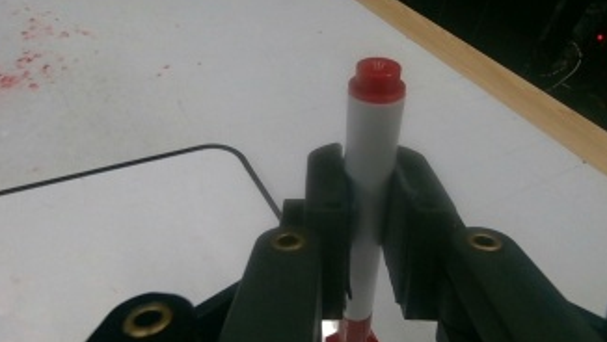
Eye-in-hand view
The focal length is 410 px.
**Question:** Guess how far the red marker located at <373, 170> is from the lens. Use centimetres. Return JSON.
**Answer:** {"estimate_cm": 8.8}

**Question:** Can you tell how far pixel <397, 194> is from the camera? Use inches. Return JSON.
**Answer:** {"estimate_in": 3.4}

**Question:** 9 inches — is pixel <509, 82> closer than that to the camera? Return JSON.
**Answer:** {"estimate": false}

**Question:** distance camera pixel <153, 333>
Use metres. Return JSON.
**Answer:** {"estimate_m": 0.056}

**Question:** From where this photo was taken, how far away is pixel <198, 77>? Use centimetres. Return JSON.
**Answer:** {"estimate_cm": 29.6}

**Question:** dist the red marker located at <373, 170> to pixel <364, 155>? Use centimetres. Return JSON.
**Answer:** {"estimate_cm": 0.4}

